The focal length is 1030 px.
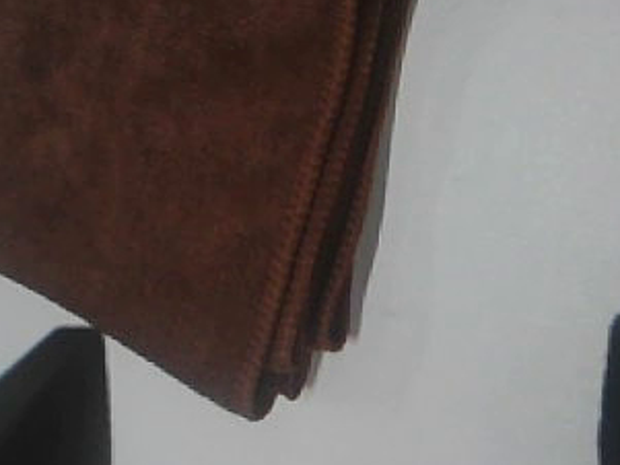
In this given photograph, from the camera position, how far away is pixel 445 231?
0.263 meters

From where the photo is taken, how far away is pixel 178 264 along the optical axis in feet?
0.952

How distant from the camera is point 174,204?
0.289m

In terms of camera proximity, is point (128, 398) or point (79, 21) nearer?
point (79, 21)

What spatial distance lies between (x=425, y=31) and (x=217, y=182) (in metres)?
0.069

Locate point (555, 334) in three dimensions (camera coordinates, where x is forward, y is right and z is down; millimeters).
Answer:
(251, 59, 24)

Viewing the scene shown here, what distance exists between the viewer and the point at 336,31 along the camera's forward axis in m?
0.250

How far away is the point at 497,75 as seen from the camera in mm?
248

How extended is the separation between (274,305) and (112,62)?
0.284 feet

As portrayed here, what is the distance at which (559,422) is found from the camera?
0.834 feet

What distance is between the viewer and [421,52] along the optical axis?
10.17 inches

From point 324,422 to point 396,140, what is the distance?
3.26 inches

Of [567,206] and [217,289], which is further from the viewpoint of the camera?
[217,289]

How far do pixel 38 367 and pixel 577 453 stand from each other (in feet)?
0.582

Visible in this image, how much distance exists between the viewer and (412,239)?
0.268m

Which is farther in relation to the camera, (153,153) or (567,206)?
(153,153)

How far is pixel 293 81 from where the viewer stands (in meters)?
0.260

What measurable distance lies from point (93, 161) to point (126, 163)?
0.043 ft

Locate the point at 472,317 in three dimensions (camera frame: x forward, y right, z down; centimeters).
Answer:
(26.2, 4.1, 2.1)

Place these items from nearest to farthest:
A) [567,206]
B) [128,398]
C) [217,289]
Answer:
[567,206] → [217,289] → [128,398]

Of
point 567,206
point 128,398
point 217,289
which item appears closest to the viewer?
point 567,206

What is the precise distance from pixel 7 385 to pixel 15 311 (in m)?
0.266

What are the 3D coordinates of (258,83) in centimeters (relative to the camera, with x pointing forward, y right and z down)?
(26.7, -1.3, -3.9)
